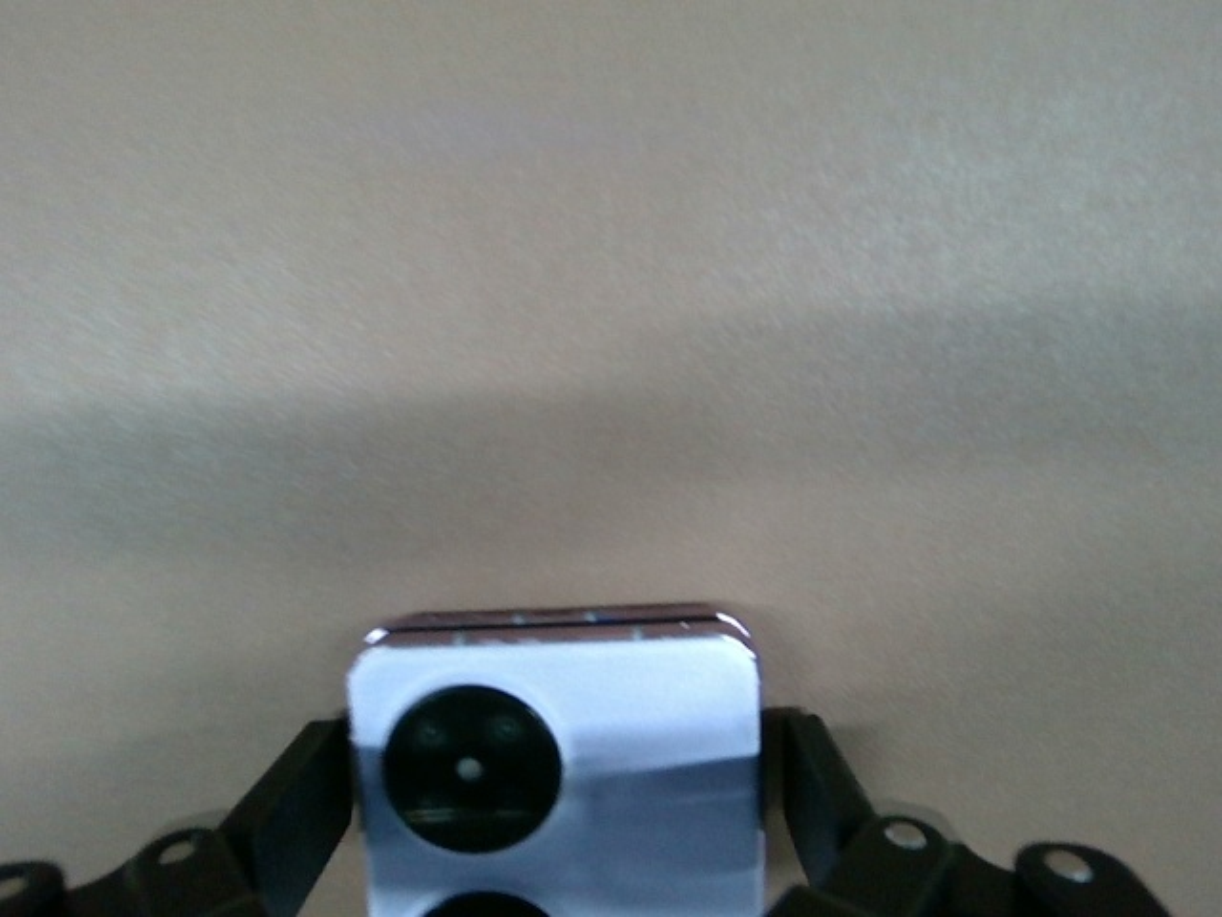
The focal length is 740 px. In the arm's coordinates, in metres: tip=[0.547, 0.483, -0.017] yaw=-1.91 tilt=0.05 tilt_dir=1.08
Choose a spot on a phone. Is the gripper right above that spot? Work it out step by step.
Phone: pixel (558, 759)
Spot straight below the gripper: (567, 730)
Gap right in the picture ~ 0.003 m
Gap up in the picture ~ 0.014 m (measured in the arm's xy plane; from this camera angle, the point appears below the landing spot)
Picture right, in the arm's axes = (cos(yaw), sin(yaw)) = (cos(-1.91), sin(-1.91)) = (-0.333, -0.943)
Picture up, in the arm's axes = (-sin(yaw), cos(yaw)) = (0.943, -0.333)
Move = gap right * picture right + gap up * picture up = 0.003 * (-0.333, -0.943) + 0.014 * (0.943, -0.333) = (0.012, -0.007) m
Goal = tip + move = (0.547, 0.483) + (0.012, -0.007) = (0.559, 0.476) m
Length of the move = sqrt(0.012**2 + (-0.007)**2) = 0.014 m
Lined up (within 0.02 m)? 0.014 < 0.02, so yes
